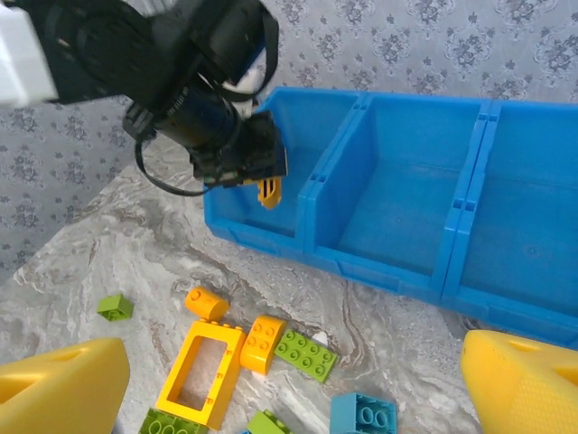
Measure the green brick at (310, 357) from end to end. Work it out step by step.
Physical span ≈ 6.4 cm
Edges: (280, 339), (331, 370)
Apparent span = √((331 − 280)² + (370 − 339)²) = 60 px
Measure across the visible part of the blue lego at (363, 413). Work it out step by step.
Physical span ≈ 6.0 cm
Edges: (330, 413), (396, 413)
Apparent span = 396 − 330 = 66 px
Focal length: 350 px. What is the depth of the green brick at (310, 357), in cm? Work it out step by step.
Depth = focal length × physical span / apparent span = 350 × 6.4 / 60 = 37.3 cm
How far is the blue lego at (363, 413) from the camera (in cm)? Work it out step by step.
Depth = focal length × physical span / apparent span = 350 × 6.0 / 66 = 31.8 cm
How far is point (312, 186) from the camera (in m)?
0.392
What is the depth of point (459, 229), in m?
0.313
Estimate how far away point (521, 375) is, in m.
0.071
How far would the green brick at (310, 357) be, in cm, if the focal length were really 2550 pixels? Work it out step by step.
Depth = focal length × physical span / apparent span = 2550 × 6.4 / 60 = 272.0 cm
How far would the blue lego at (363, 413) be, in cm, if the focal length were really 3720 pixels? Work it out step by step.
Depth = focal length × physical span / apparent span = 3720 × 6.0 / 66 = 338.2 cm
